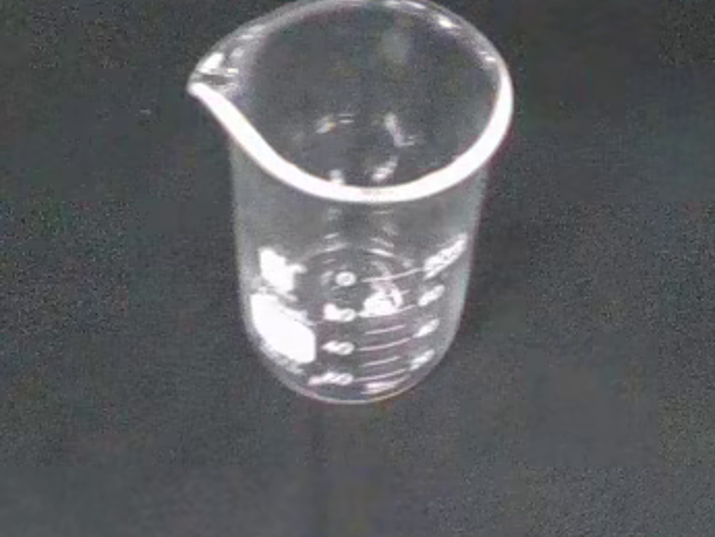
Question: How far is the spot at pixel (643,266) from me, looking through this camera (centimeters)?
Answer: Roughly 32.2cm.

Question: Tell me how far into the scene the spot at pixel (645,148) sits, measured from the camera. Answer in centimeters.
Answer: About 34.6cm from the camera.

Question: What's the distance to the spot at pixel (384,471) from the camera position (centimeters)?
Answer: About 28.6cm from the camera.

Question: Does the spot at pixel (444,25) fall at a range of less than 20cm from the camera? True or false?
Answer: false

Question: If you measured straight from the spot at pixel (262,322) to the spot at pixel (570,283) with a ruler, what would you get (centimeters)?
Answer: roughly 8.2cm

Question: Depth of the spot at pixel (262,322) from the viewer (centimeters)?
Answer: That's 28.7cm.

